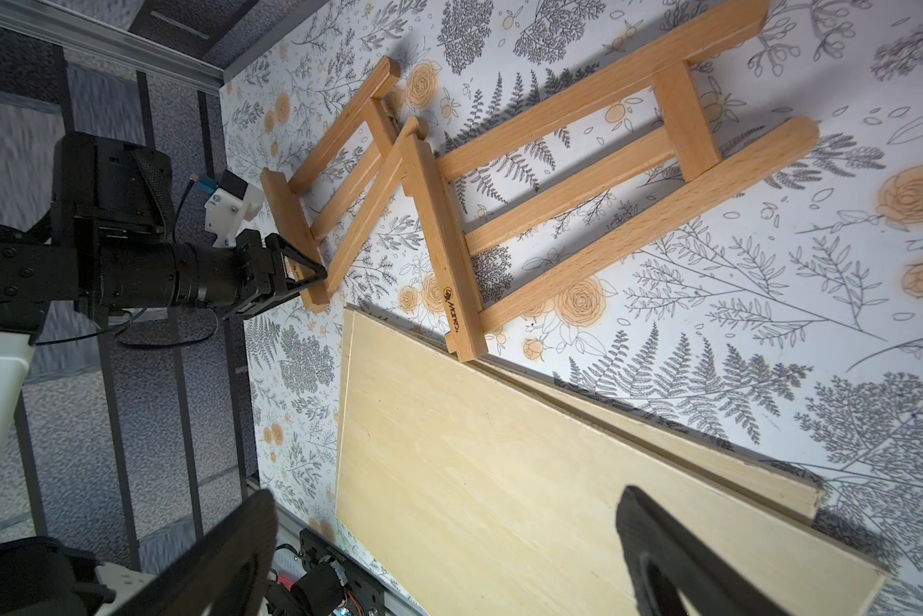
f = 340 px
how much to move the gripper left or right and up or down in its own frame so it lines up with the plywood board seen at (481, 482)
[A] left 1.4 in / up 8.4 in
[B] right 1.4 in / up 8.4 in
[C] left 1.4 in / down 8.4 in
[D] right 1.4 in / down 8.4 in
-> [D] right 1.4 in / down 8.4 in
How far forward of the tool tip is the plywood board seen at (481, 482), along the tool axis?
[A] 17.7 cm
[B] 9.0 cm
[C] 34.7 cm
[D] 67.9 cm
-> [A] 17.7 cm
